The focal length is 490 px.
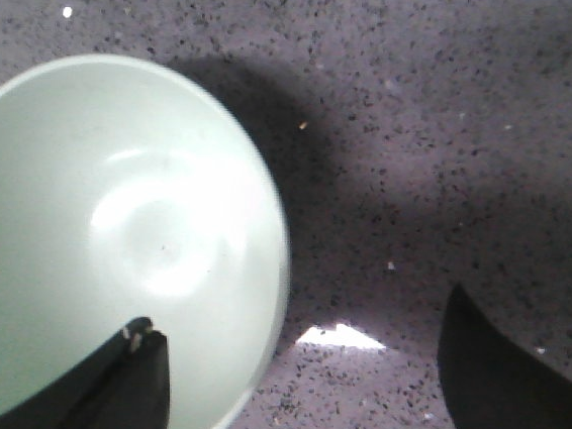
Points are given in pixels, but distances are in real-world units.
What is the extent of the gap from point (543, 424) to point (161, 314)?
16.5 cm

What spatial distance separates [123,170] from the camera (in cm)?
20.8

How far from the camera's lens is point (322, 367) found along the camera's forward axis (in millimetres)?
191

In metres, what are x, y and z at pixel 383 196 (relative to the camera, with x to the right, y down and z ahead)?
(0.037, -0.007, 0.186)

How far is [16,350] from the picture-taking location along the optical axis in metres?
0.191

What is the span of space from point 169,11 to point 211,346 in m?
0.140

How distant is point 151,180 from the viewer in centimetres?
21.0

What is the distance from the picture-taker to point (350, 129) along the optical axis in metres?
0.189

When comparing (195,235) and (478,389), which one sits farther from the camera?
(195,235)

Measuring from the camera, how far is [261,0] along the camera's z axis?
7.87 inches

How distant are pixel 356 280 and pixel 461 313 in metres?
0.081

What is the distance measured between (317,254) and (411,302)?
0.039m

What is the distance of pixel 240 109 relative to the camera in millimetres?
201

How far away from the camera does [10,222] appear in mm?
198

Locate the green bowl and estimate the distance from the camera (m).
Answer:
(110, 245), 0.216 m

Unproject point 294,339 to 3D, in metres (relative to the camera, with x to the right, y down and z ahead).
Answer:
(0.003, 0.049, 0.194)

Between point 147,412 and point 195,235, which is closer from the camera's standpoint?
point 147,412
